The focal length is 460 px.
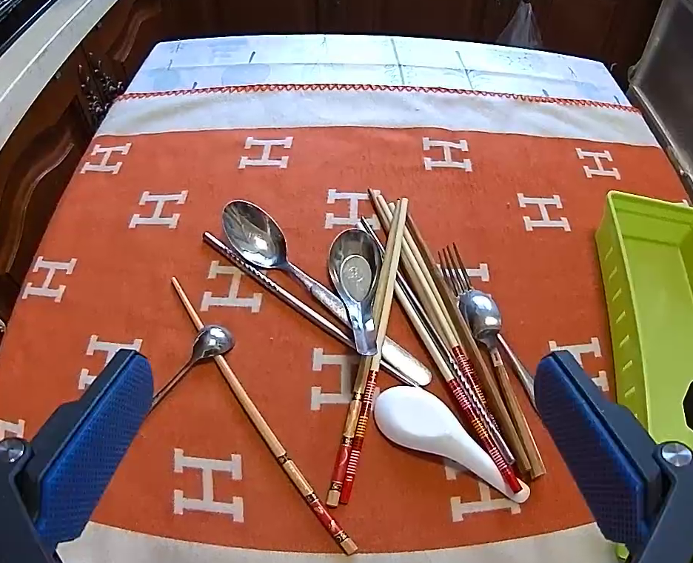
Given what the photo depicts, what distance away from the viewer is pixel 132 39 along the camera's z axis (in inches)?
24.88

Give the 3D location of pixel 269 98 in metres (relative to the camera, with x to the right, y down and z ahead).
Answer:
(-0.084, -0.198, 0.465)

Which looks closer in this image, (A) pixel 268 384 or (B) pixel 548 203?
(A) pixel 268 384

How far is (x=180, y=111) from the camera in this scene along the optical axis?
45.4 cm

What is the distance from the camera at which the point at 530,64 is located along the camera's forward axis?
0.531 meters

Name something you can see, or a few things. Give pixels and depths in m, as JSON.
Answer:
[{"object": "orange cloth", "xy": [490, 183], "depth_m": 0.404}]

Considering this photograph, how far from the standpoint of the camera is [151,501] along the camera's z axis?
0.834ft

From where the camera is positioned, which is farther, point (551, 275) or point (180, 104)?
point (180, 104)

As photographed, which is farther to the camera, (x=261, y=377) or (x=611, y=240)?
(x=611, y=240)

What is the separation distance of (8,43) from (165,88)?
9.15 inches

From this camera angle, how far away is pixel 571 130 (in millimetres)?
451

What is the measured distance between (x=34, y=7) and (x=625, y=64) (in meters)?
1.259

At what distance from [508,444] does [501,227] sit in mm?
187

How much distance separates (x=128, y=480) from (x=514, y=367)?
0.277 m

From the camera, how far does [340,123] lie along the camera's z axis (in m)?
0.444

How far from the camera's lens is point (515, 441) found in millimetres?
272

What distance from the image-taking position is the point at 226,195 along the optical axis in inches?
15.38

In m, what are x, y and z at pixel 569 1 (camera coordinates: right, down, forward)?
(0.504, -0.601, 0.779)
